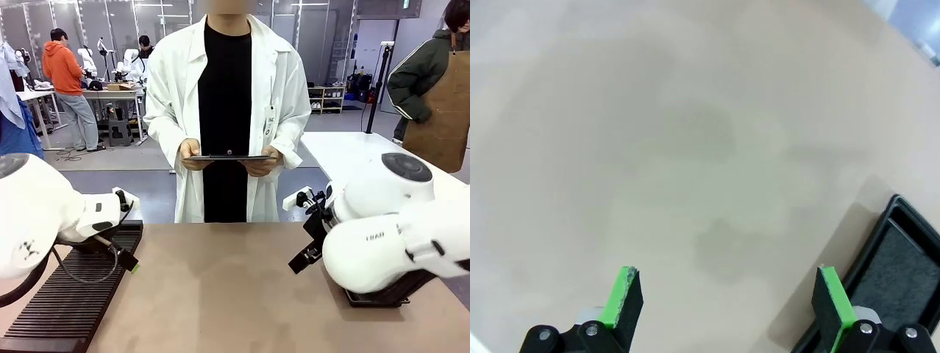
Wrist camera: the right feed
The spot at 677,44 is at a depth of 0.294m.
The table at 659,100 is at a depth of 0.284m.
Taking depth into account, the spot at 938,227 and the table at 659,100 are 0.335m apart.
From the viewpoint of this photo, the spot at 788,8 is 0.311m away.
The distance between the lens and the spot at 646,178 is 0.273m.
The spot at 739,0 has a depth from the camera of 0.308m.
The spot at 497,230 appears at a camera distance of 0.257m.
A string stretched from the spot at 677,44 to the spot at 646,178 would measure 0.138m.
